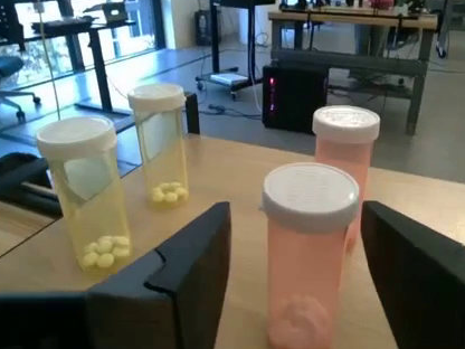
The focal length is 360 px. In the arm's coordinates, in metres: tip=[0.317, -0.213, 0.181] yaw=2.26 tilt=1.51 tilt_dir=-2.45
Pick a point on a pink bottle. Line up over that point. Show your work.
Pink bottle: at (310, 254)
Going straight down, the gripper lands at: (303, 214)
Offset right in the picture ≈ 0.001 m
Offset up in the picture ≈ -0.015 m
Picture right, in the arm's axes = (cos(yaw), sin(yaw)) = (cos(2.26), sin(2.26)) = (-0.636, 0.772)
Picture up, in the arm's axes = (-sin(yaw), cos(yaw)) = (-0.772, -0.636)
Move = offset right × picture right + offset up × picture up = 0.001 × (-0.636, 0.772) + (-0.015) × (-0.772, -0.636) = (0.011, 0.010) m
New position = tip + move = (0.317, -0.213) + (0.011, 0.010) = (0.328, -0.203) m
Length of the move = √(0.011² + 0.010²) = 0.015 m
Lined up to begin with (within 0.02 m)? 0.015 < 0.02, so yes
